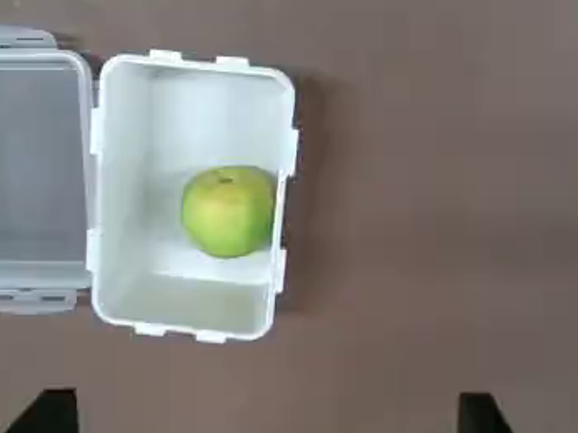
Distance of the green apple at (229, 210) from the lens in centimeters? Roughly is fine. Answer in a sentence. The camera's distance to the green apple at (229, 210) comes out to 50 centimeters.
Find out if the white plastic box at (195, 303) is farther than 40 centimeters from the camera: yes
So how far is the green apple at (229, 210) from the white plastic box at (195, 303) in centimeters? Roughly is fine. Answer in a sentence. The Euclidean distance from the green apple at (229, 210) to the white plastic box at (195, 303) measures 12 centimeters.
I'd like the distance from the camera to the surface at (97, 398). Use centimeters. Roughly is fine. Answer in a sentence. From the viewpoint of this photo, the surface at (97, 398) is 67 centimeters away.
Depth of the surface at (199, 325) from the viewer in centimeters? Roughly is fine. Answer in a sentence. Relative to the camera, the surface at (199, 325) sits at a depth of 55 centimeters.
